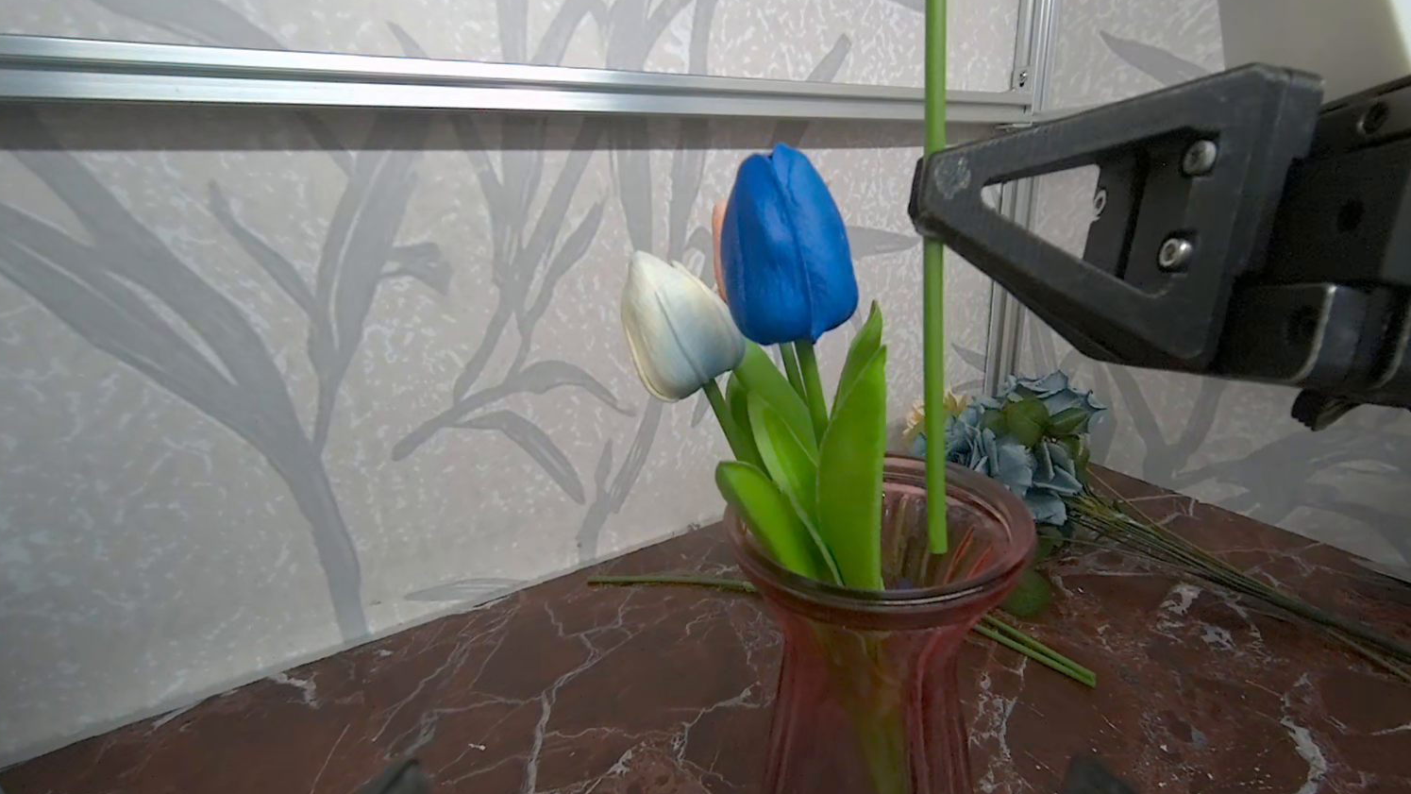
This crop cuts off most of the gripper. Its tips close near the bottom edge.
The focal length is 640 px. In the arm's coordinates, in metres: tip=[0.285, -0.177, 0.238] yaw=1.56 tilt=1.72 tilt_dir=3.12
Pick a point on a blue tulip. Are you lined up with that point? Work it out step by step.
Blue tulip: at (787, 261)
Going straight down, the gripper lands: below the image
Error right in the image ≈ 0.012 m
Error up in the image ≈ 0.065 m
Image right, in the arm's axes = (cos(yaw), sin(yaw)) = (cos(1.56), sin(1.56)) = (0.011, 1.000)
Image up, in the arm's axes = (-sin(yaw), cos(yaw)) = (-1.000, 0.011)
Move = error right * image right + error up * image up = 0.012 * (0.011, 1.000) + 0.065 * (-1.000, 0.011) = (-0.065, 0.013) m
Goal = tip + move = (0.285, -0.177) + (-0.065, 0.013) = (0.220, -0.164) m
Length of the move = sqrt((-0.065)^2 + 0.013^2) = 0.066 m
Lined up (within 0.02 m)? 0.066 >= 0.02, so no
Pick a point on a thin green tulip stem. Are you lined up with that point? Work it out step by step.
Thin green tulip stem: at (806, 356)
Going straight down, the gripper lands: below the image
Error right in the image ≈ 0.018 m
Error up in the image ≈ 0.080 m
Image right, in the arm's axes = (cos(yaw), sin(yaw)) = (cos(1.56), sin(1.56)) = (0.011, 1.000)
Image up, in the arm's axes = (-sin(yaw), cos(yaw)) = (-1.000, 0.011)
Move = error right * image right + error up * image up = 0.018 * (0.011, 1.000) + 0.080 * (-1.000, 0.011) = (-0.080, 0.019) m
Goal = tip + move = (0.285, -0.177) + (-0.080, 0.019) = (0.205, -0.158) m
Length of the move = sqrt((-0.080)^2 + 0.019^2) = 0.082 m
Lined up (within 0.02 m)? 0.082 >= 0.02, so no
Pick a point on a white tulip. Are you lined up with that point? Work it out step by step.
White tulip: at (686, 345)
Going straight down, the gripper lands: below the image
Error right in the image ≈ -0.015 m
Error up in the image ≈ 0.115 m
Image right, in the arm's axes = (cos(yaw), sin(yaw)) = (cos(1.56), sin(1.56)) = (0.011, 1.000)
Image up, in the arm's axes = (-sin(yaw), cos(yaw)) = (-1.000, 0.011)
Move = error right * image right + error up * image up = -0.015 * (0.011, 1.000) + 0.115 * (-1.000, 0.011) = (-0.115, -0.014) m
Goal = tip + move = (0.285, -0.177) + (-0.115, -0.014) = (0.170, -0.191) m
Length of the move = sqrt((-0.115)^2 + (-0.014)^2) = 0.116 m
Lined up (within 0.02 m)? 0.116 >= 0.02, so no
